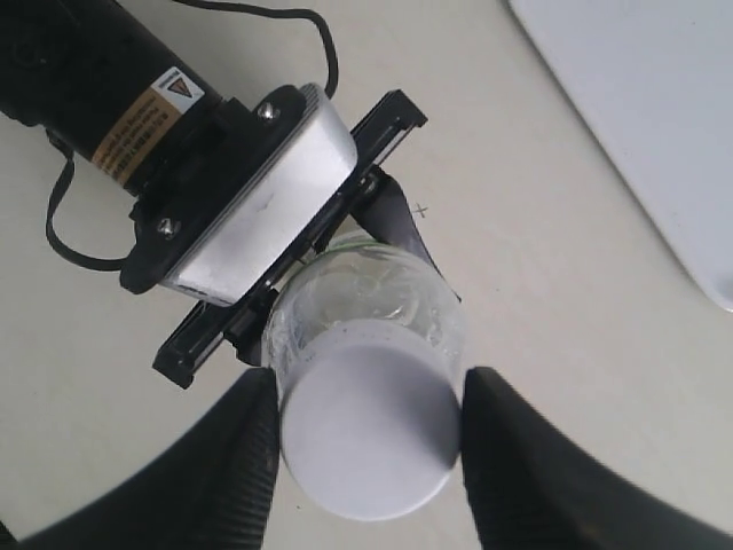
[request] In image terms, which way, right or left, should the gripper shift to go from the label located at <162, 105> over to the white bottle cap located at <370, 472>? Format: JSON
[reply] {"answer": "right"}
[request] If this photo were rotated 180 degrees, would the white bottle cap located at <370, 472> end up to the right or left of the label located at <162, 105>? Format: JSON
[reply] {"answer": "left"}
